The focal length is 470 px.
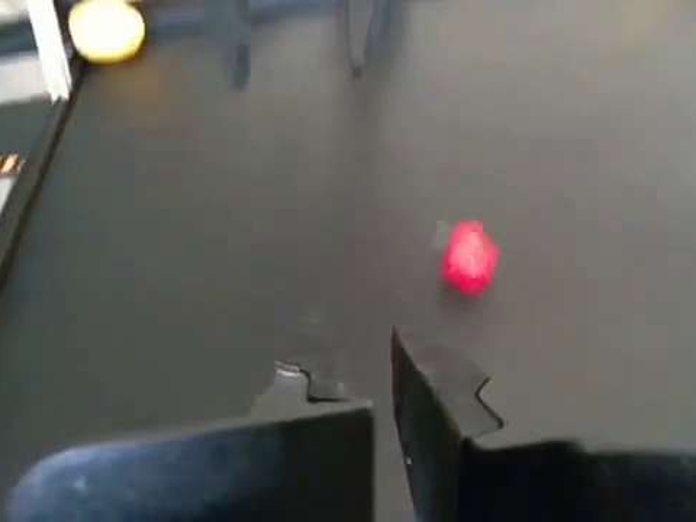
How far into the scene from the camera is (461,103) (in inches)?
17.07

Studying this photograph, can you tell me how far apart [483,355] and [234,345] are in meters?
0.158

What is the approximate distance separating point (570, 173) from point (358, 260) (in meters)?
0.181

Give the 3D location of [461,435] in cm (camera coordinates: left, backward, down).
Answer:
(-1.7, -7.0, 2.6)

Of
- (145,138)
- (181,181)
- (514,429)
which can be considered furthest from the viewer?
(145,138)

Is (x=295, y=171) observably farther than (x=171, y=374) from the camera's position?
Yes

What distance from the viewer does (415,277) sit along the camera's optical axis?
325 millimetres

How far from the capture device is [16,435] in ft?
0.939

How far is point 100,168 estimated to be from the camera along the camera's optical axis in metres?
0.433

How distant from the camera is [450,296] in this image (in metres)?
0.314

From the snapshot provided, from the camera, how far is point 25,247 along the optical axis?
383 mm

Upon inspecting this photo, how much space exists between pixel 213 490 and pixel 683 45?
1.878ft

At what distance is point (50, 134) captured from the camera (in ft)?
1.545

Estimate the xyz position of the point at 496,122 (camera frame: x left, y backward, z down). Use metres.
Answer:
(-0.130, -0.413, -0.121)

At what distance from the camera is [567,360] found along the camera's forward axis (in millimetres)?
279

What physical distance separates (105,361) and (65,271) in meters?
0.097

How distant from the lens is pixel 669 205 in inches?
13.34

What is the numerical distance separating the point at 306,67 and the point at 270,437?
50.0 centimetres

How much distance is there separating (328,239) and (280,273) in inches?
1.73

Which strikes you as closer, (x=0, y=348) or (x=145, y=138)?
(x=0, y=348)

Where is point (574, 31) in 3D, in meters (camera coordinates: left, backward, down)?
(-0.234, -0.484, -0.237)

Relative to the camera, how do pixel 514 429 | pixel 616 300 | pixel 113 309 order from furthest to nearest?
pixel 113 309
pixel 616 300
pixel 514 429

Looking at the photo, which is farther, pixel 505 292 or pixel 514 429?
pixel 505 292
